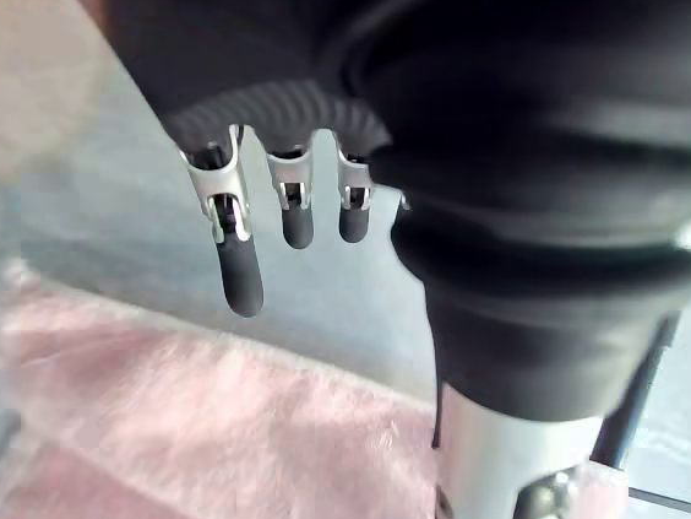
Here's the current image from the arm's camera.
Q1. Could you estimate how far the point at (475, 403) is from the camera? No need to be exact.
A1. It's 7 centimeters away.

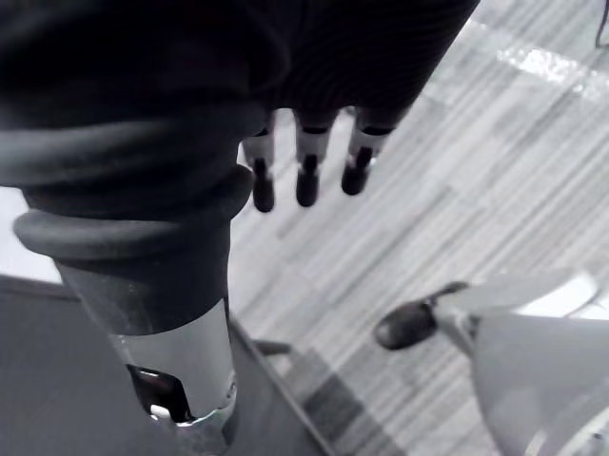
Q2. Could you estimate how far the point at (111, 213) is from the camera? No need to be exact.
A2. It's 5 centimeters away.

